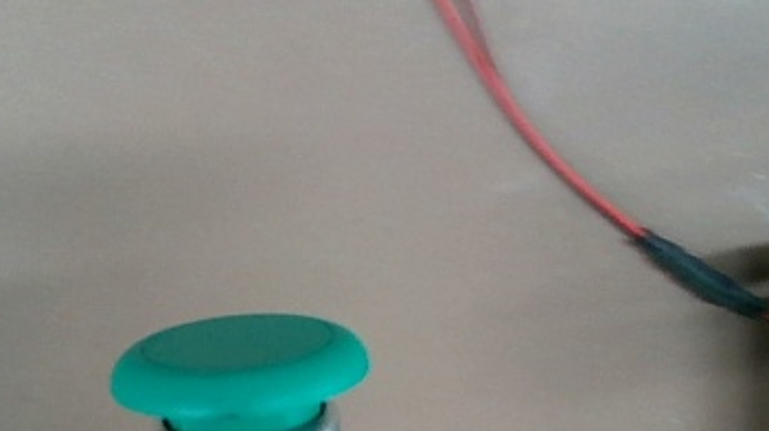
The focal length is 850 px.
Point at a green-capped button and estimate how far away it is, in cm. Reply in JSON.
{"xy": [224, 379], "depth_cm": 12.5}
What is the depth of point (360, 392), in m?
0.337
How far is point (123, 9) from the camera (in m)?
0.290
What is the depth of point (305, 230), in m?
0.316
